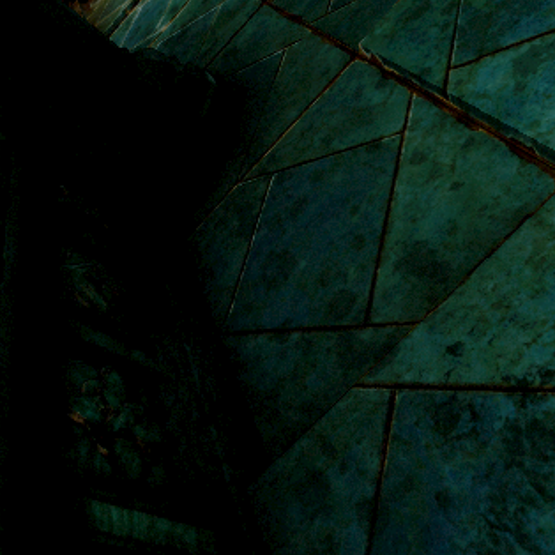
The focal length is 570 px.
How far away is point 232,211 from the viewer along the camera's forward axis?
1900 mm

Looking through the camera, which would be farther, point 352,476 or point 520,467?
point 352,476

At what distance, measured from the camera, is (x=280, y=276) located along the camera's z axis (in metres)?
1.61

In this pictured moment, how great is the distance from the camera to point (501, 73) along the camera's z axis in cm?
134

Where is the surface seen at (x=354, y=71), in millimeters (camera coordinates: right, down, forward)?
(254, -684, 1782)

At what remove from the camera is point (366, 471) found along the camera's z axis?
1170 millimetres

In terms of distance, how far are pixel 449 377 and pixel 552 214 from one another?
1.21 ft

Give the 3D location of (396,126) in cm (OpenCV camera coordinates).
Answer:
(33, -43, 155)

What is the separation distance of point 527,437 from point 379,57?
116 cm

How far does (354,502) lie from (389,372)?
0.25 meters

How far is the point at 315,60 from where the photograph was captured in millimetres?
1960

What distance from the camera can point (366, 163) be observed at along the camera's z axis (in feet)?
5.15

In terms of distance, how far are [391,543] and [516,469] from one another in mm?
254

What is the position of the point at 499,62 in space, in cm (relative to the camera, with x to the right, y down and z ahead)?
(55, -54, 135)

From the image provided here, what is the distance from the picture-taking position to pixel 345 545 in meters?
1.14

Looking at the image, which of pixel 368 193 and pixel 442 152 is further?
pixel 368 193

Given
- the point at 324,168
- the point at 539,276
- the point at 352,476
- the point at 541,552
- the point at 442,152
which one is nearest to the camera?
the point at 541,552

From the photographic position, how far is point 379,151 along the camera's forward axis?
5.11 ft

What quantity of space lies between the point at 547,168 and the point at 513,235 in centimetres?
19

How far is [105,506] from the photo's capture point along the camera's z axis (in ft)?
3.47

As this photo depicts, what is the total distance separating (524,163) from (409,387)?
54 cm

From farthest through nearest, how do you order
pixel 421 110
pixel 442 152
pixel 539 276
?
1. pixel 421 110
2. pixel 442 152
3. pixel 539 276

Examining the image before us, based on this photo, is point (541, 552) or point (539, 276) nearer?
point (541, 552)
